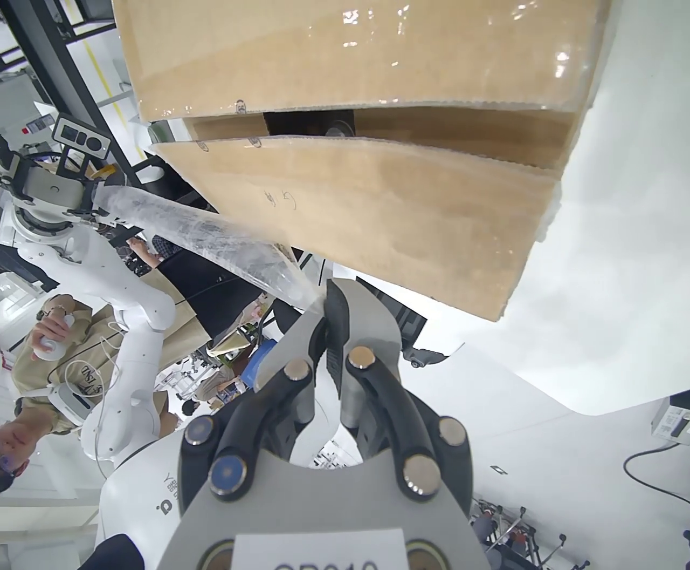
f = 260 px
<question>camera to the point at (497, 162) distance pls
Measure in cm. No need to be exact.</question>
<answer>Approx. 8 centimeters.</answer>
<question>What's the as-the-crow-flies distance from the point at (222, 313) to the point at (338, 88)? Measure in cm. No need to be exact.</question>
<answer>Approx. 96 centimeters.</answer>
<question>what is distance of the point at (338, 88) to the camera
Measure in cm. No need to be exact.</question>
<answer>Approx. 10 centimeters.</answer>
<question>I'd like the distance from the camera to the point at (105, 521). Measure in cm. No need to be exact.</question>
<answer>Approx. 38 centimeters.</answer>
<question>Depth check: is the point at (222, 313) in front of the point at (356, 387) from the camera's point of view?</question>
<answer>Nope.</answer>
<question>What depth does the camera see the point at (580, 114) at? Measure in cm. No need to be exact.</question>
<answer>Approx. 8 centimeters.</answer>
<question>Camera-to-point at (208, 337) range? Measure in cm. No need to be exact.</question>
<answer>Approx. 86 centimeters.</answer>
